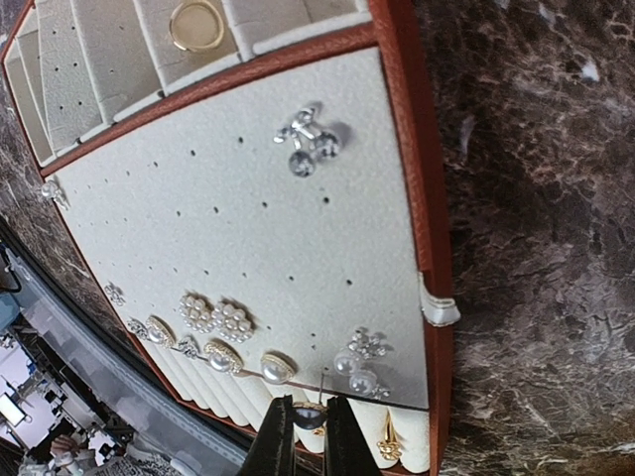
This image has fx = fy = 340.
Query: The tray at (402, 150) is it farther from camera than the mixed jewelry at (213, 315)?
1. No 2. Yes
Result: 1
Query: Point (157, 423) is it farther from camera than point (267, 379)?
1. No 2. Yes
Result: 2
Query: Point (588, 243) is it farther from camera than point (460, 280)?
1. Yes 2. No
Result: 2
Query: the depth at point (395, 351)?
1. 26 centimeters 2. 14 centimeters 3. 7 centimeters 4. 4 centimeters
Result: 3
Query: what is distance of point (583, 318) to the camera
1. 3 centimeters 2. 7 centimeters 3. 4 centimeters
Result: 2
